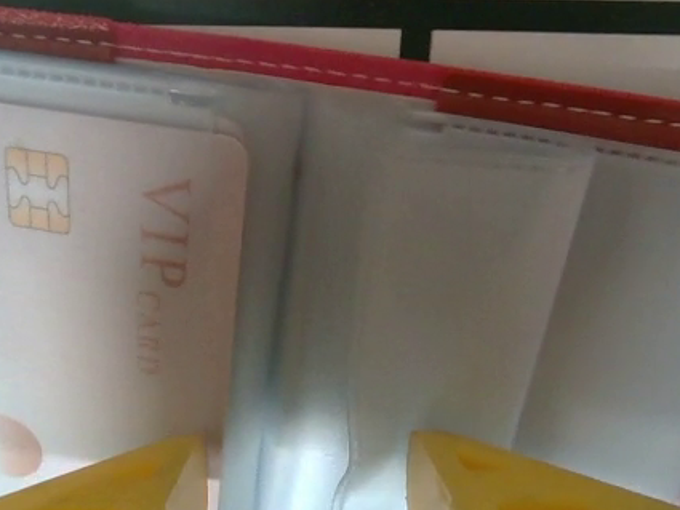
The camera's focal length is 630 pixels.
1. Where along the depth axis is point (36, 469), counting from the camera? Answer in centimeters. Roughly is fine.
10
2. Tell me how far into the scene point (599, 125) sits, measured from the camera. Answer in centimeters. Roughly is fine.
8
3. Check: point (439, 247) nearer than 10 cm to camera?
Yep.
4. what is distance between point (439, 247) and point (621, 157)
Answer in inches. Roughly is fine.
1
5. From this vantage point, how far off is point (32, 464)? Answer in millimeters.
101
